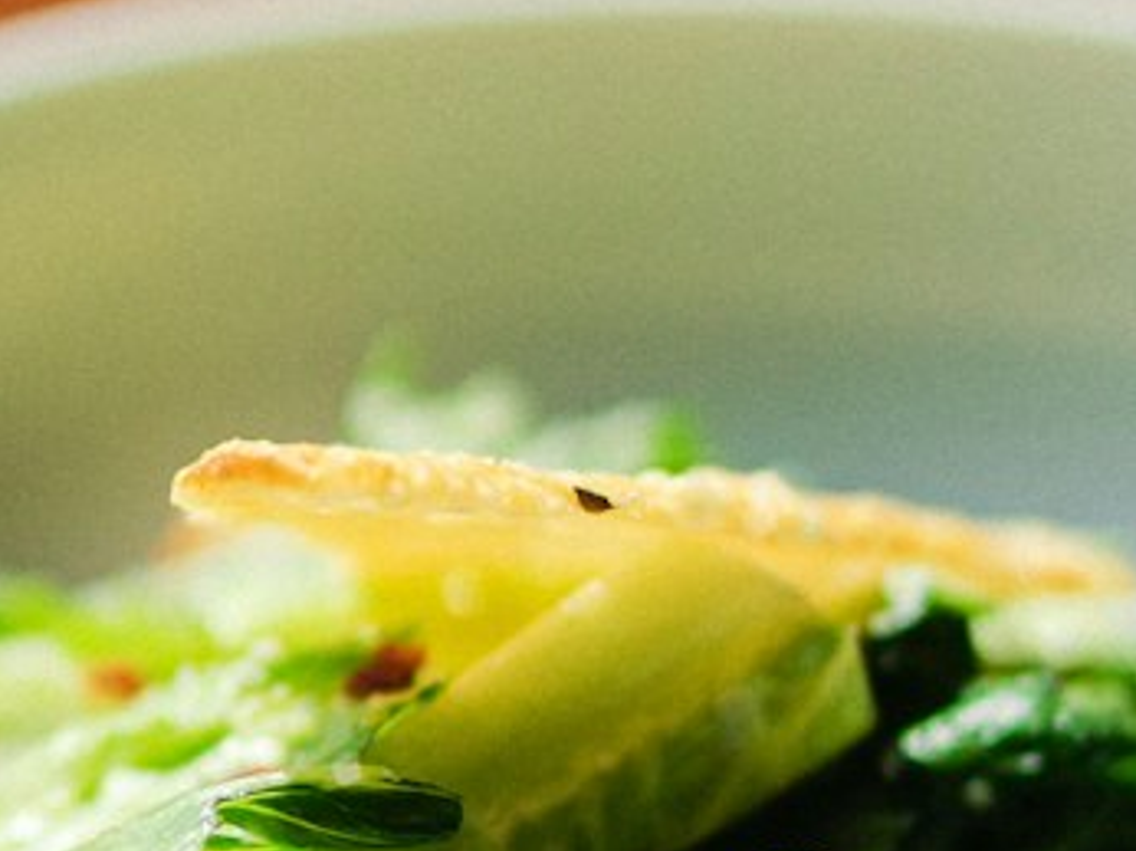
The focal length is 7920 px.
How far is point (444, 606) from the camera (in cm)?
53.5
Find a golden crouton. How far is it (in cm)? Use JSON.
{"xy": [572, 517], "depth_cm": 51.4}
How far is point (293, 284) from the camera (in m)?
0.631
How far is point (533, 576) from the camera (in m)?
0.530
